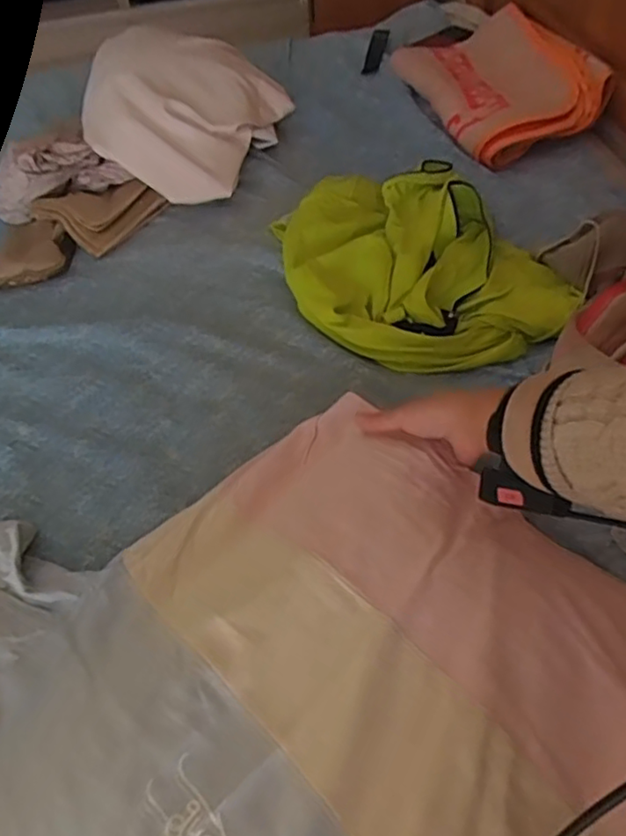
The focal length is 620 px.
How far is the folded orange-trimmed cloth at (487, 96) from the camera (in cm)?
102.3
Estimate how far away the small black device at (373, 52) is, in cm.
123.9
